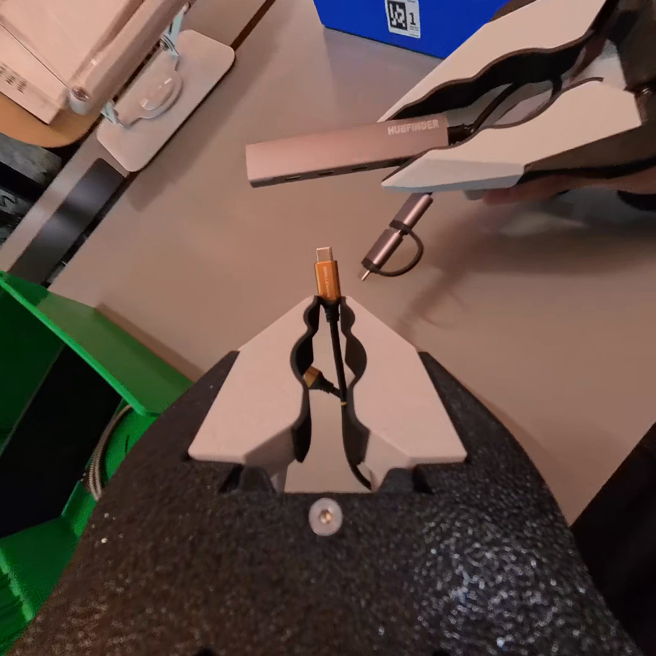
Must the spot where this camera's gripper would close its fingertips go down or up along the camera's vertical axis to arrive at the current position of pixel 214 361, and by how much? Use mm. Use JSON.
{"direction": "down", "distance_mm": 48}

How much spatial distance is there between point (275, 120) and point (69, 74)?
7.75 inches

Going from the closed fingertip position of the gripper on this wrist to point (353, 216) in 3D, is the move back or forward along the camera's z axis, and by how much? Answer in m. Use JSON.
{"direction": "forward", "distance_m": 0.113}

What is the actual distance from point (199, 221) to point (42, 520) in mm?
342

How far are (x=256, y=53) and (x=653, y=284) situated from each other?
50.2cm

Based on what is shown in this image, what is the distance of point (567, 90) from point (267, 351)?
0.540 feet

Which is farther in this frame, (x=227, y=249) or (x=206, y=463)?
(x=227, y=249)

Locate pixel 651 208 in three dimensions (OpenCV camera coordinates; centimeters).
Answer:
(20.4, -7.5, 17.4)

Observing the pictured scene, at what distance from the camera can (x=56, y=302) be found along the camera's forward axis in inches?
10.65

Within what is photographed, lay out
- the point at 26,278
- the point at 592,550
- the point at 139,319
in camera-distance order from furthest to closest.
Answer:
the point at 26,278
the point at 139,319
the point at 592,550

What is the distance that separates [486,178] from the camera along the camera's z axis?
129mm

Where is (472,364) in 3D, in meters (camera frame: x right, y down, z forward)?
(0.106, 0.027, 0.203)

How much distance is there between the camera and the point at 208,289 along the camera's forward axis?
0.980ft

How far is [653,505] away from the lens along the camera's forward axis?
18.3 cm

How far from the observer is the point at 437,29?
0.255 metres

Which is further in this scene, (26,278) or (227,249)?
(26,278)

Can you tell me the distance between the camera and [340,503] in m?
0.052

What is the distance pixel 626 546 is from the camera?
0.183m

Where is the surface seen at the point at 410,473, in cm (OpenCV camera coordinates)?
(1.8, 3.2, 6.1)

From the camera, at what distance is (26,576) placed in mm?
225

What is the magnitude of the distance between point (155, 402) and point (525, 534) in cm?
19.2

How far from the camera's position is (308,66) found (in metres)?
0.335

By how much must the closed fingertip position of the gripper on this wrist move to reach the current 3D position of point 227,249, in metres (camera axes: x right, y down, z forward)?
(-0.112, -0.072, 0.152)

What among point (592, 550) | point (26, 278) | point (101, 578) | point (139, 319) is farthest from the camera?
point (26, 278)

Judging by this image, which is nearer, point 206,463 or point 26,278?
point 206,463

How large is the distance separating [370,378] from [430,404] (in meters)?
0.019

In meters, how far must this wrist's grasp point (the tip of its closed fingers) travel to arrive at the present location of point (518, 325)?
0.147
